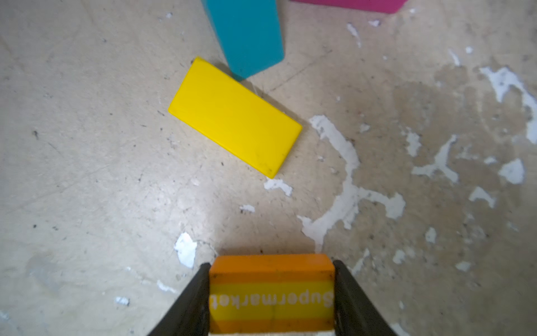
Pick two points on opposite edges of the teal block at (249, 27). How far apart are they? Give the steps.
True span ~ 3.0 cm
Edges: (218, 41), (278, 16)
Span in the image = sqrt((278 - 218)**2 + (41 - 16)**2) = 65 px
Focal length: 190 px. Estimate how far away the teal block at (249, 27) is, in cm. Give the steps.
Distance = focal length * true span / span in the image = 190 * 3.0 / 65 = 8.8 cm
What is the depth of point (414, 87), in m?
0.106
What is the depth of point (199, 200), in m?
0.103
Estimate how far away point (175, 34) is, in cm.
10.0
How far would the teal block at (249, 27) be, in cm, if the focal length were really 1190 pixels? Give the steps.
Distance = focal length * true span / span in the image = 1190 * 3.0 / 65 = 54.9 cm
